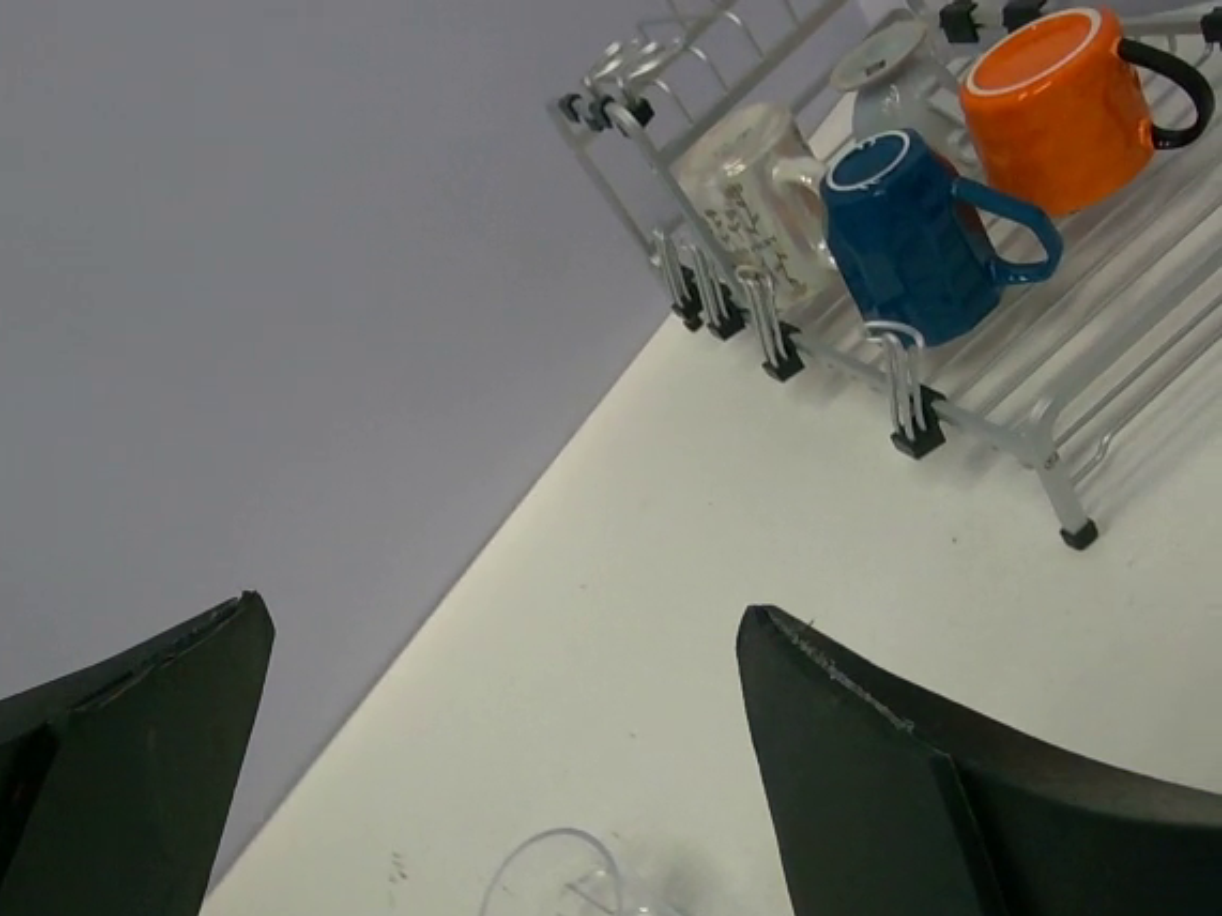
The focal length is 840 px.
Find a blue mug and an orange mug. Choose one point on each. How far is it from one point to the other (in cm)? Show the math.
Blue mug: at (919, 266), depth ≈ 47.1 cm
Orange mug: at (1054, 101), depth ≈ 45.9 cm
Gap in the image plane ≈ 11.3 cm
Depth gap = 47.1 - 45.9 = 1.2 cm
Straight-line distance = √(gap in the image plane² + depth gap²) = √(11.3² + 1.2²) = 11.4 cm
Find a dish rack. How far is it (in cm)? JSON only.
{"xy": [1077, 352], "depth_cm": 49.7}
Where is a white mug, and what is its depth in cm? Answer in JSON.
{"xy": [747, 176], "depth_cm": 55.3}
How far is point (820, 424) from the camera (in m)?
0.60
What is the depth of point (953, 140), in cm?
56.4
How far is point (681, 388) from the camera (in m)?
0.73
